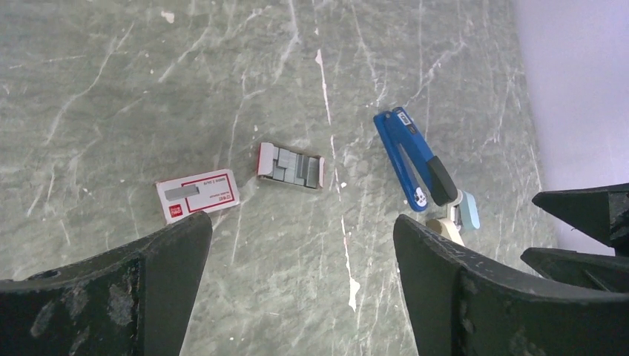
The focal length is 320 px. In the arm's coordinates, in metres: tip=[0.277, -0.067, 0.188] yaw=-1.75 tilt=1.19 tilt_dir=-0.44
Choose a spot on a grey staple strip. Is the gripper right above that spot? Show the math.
Grey staple strip: at (188, 190)
Spot straight below the gripper: (202, 233)
Gap right in the image ~ -0.020 m
Gap up in the image ~ 0.036 m
Image right, in the arm's axes = (cos(yaw), sin(yaw)) = (cos(-1.75), sin(-1.75)) = (-0.178, -0.984)
Image up, in the arm's axes = (-sin(yaw), cos(yaw)) = (0.984, -0.178)
Move = gap right * image right + gap up * image up = -0.020 * (-0.178, -0.984) + 0.036 * (0.984, -0.178) = (0.039, 0.013) m
New position = tip + move = (0.277, -0.067) + (0.039, 0.013) = (0.316, -0.054) m
Distance to move = sqrt(0.039**2 + 0.013**2) = 0.041 m
Lined up (within 0.02 m)? 0.041 >= 0.02, so no
